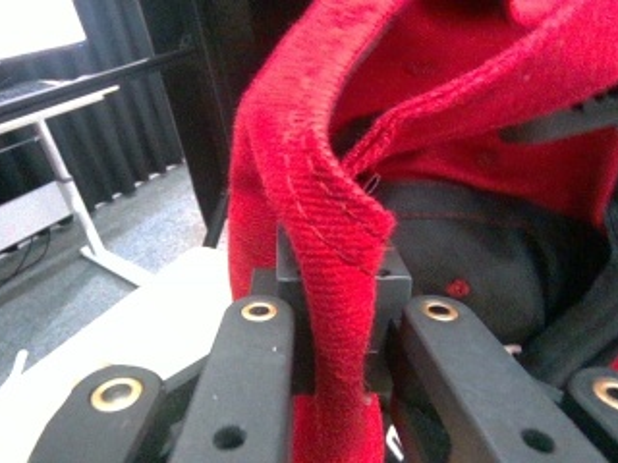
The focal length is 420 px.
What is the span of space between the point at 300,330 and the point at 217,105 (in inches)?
56.40

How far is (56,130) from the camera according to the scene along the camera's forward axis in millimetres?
1983

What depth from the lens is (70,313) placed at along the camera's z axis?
152.2cm

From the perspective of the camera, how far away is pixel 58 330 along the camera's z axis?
1.445m

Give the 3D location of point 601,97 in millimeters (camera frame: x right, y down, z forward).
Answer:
(68, -31, 101)

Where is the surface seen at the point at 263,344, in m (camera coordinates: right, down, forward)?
(-0.007, 0.018, 0.066)

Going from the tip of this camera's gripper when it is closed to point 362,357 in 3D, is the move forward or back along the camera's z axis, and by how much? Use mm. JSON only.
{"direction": "back", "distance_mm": 32}

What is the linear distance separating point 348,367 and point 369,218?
0.030 metres

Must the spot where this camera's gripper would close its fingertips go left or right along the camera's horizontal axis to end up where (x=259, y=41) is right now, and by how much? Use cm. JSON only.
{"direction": "left", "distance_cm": 16.2}

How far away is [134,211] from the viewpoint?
2.187 metres

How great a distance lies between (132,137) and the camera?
232.0 cm

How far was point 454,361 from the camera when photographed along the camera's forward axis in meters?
0.063

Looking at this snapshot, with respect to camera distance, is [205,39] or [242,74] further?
[242,74]

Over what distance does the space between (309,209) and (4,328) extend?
1.842m

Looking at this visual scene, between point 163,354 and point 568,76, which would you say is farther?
point 163,354

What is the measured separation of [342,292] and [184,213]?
213.4cm

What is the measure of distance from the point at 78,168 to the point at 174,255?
828 millimetres

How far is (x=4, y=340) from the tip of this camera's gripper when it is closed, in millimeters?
1750

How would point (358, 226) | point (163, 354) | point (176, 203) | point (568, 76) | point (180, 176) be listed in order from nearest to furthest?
point (358, 226), point (568, 76), point (163, 354), point (176, 203), point (180, 176)

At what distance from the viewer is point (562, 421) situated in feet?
0.170

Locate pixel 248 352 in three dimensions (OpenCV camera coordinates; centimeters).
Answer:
(-0.9, 1.8, 6.4)

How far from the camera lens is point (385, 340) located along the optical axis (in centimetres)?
8.5

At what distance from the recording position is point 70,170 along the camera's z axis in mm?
2082

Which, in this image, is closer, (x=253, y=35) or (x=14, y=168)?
(x=253, y=35)

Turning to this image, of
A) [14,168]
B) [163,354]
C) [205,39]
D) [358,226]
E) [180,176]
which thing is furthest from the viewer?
[180,176]

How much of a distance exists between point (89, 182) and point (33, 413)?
2.019 m

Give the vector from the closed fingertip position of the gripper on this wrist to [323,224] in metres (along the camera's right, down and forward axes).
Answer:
(-0.001, -0.009, -0.040)
